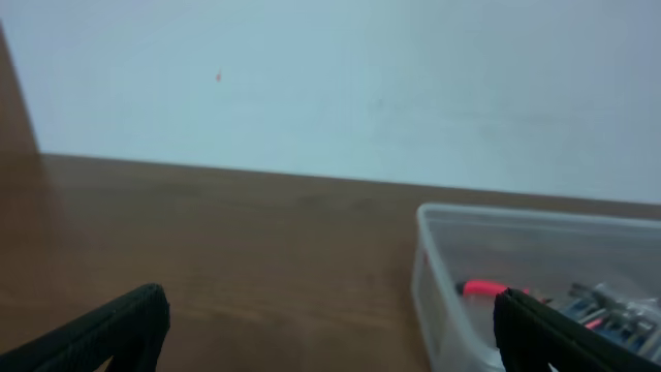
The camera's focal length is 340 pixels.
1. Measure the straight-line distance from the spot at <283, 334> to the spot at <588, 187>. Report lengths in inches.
Looks like 24.2 inches.
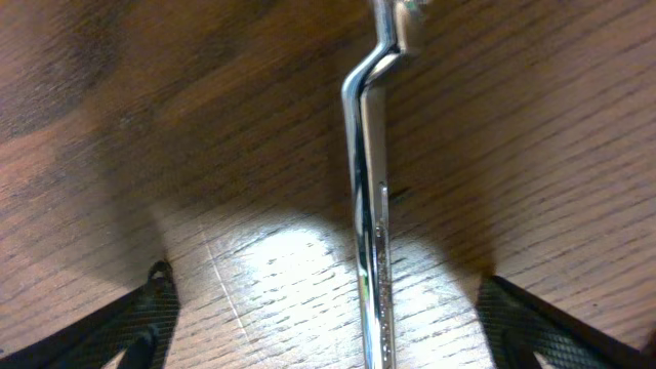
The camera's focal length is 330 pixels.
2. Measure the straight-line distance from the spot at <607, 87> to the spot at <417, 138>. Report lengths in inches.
Looks like 1.7 inches.
